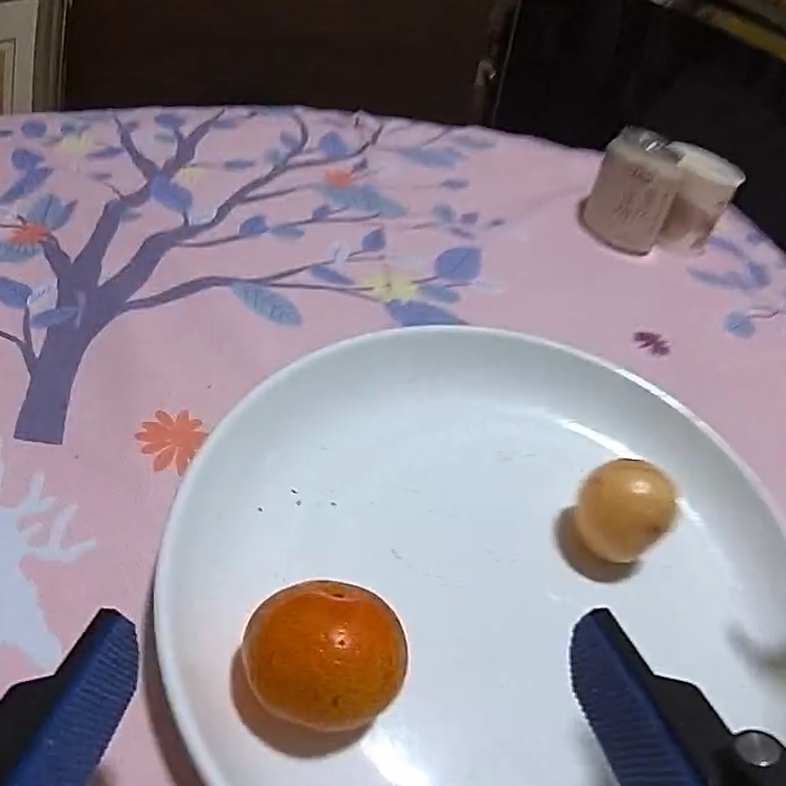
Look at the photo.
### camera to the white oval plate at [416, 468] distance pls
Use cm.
26.4 cm.

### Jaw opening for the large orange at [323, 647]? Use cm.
4.5 cm.

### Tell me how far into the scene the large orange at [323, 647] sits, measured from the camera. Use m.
0.162 m.

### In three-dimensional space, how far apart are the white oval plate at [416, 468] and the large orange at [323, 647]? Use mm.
117 mm.

